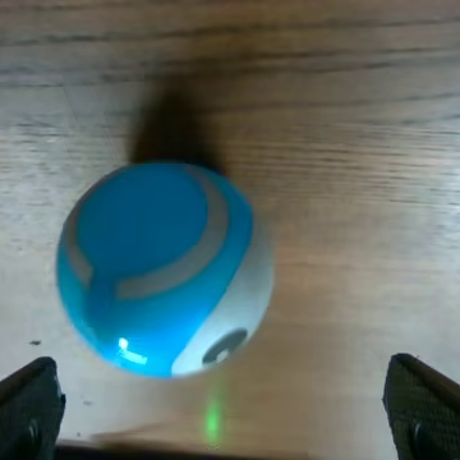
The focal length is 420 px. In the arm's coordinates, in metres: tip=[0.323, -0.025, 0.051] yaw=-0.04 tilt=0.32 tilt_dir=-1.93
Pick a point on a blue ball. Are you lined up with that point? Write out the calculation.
Blue ball: at (165, 263)
Spot straight below the gripper: (227, 347)
Error right in the picture ≈ -0.015 m
Error up in the picture ≈ 0.020 m
Picture right, in the arm's axes = (cos(yaw), sin(yaw)) = (cos(-0.04), sin(-0.04)) = (0.999, -0.040)
Picture up, in the arm's axes = (-sin(yaw), cos(yaw)) = (0.040, 0.999)
Move = error right × picture right + error up × picture up = -0.015 × (0.999, -0.040) + 0.020 × (0.040, 0.999) = (-0.014, 0.021) m
New position = tip + move = (0.323, -0.025) + (-0.014, 0.021) = (0.309, -0.004) m
Distance to move = √((-0.014)² + 0.021²) = 0.025 m
Lined up (within 0.02 m)? 0.025 ≥ 0.02, so no
